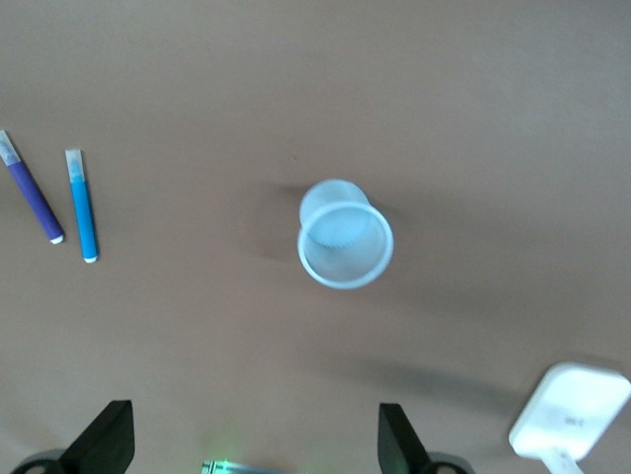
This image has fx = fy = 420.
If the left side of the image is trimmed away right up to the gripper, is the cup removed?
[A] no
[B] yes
A

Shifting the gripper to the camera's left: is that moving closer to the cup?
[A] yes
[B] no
B

